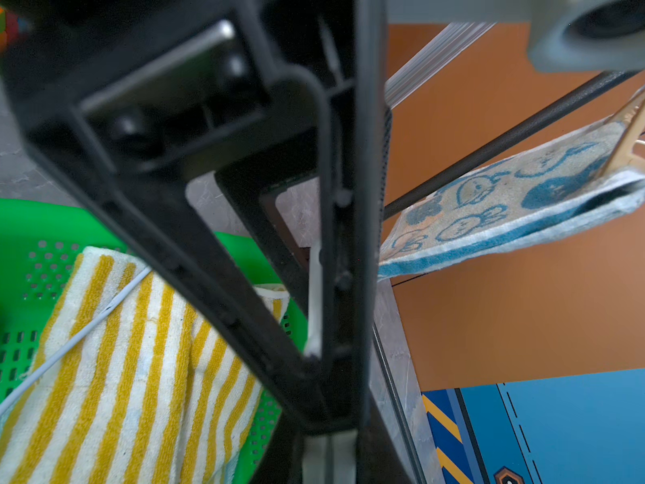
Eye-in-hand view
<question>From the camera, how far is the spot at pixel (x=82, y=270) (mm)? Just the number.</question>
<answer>176</answer>
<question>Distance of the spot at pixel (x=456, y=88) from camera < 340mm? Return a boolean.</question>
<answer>false</answer>
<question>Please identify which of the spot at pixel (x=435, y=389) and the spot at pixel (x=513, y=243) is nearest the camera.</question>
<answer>spot at pixel (x=513, y=243)</answer>
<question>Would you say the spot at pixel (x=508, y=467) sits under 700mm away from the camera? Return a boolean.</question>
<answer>true</answer>
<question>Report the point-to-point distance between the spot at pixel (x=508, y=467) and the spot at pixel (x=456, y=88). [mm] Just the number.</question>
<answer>661</answer>
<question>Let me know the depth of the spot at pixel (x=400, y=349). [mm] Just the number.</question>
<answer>546</answer>
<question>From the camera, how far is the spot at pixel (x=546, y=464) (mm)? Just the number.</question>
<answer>406</answer>
